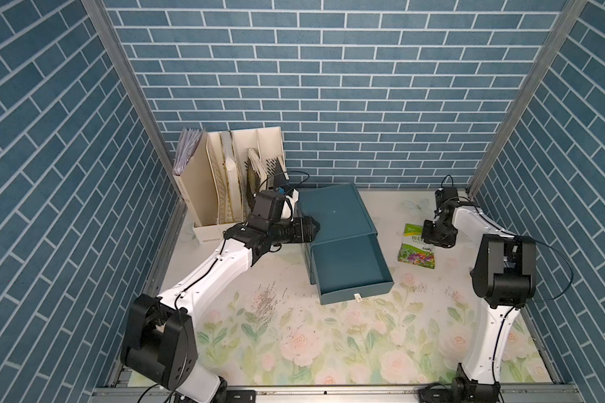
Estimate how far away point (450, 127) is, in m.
1.055
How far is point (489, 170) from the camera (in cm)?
116.6
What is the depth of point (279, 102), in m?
0.986
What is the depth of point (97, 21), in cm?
77.7
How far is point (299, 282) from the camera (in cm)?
97.6
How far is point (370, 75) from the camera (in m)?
0.921
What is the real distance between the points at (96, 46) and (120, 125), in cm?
20.1
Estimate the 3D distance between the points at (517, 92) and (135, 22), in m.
1.129
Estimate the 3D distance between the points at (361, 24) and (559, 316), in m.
0.952
